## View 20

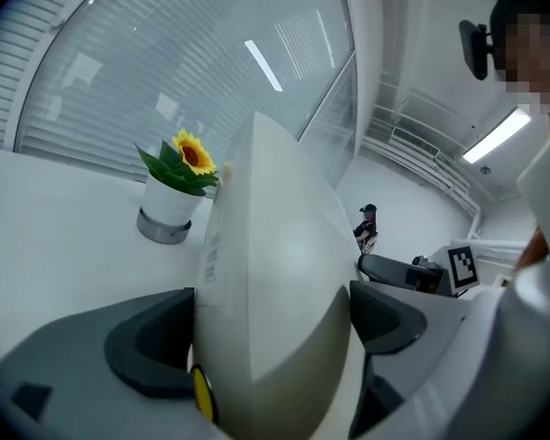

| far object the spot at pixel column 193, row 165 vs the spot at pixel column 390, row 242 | The spot at pixel column 390, row 242 |
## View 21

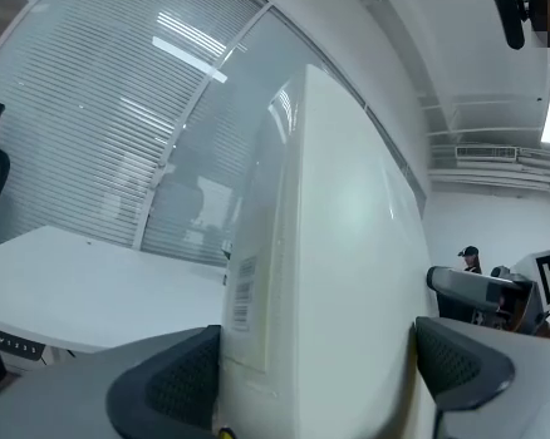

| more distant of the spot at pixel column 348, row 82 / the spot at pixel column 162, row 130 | The spot at pixel column 348, row 82 |
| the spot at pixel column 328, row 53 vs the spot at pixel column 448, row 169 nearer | The spot at pixel column 328, row 53 |
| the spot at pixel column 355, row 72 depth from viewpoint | 124.9 centimetres |
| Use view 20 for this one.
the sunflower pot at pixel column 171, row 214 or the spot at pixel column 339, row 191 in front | The sunflower pot at pixel column 171, row 214 |
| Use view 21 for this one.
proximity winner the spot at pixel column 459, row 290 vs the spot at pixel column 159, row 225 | The spot at pixel column 459, row 290 |
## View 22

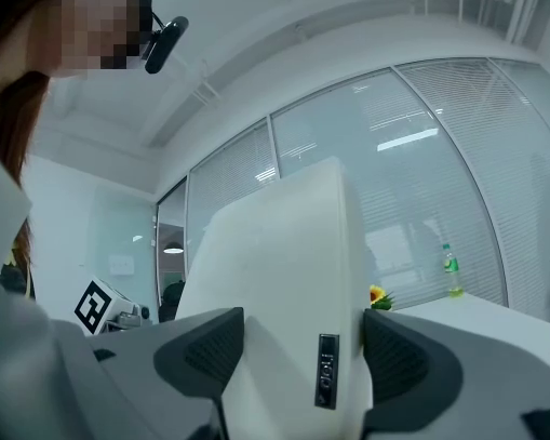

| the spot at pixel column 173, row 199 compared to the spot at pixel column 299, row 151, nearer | The spot at pixel column 299, row 151 |
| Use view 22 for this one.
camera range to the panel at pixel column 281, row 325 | 8.5 centimetres |
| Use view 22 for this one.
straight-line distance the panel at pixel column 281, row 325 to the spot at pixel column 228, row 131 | 174.3 centimetres |
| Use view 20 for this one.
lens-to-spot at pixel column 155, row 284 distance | 15.1 centimetres |
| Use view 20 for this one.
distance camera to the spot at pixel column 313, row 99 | 76.3 centimetres |
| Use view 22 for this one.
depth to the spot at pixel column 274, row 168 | 111.4 centimetres |
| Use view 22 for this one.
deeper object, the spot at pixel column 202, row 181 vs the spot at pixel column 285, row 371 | The spot at pixel column 202, row 181 |
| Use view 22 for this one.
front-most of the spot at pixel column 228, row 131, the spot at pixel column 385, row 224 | The spot at pixel column 385, row 224 |
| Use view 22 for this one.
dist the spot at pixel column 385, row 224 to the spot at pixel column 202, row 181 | 157.7 centimetres |
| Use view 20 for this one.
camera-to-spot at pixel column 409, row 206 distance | 239.8 centimetres |
